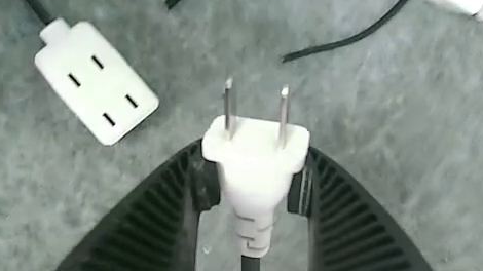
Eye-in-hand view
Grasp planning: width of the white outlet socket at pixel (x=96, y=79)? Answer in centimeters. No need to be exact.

From the image, the width of the white outlet socket at pixel (x=96, y=79) is estimated at 3 centimeters.

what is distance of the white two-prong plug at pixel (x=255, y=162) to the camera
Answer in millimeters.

The white two-prong plug at pixel (x=255, y=162) is at a depth of 122 millimeters.

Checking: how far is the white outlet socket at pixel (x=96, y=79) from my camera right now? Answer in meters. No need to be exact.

The camera sees the white outlet socket at pixel (x=96, y=79) at a depth of 0.21 meters.

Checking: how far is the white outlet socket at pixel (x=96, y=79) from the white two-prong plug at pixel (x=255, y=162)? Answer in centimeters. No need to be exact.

distance from the white outlet socket at pixel (x=96, y=79) to the white two-prong plug at pixel (x=255, y=162) is roughly 12 centimeters

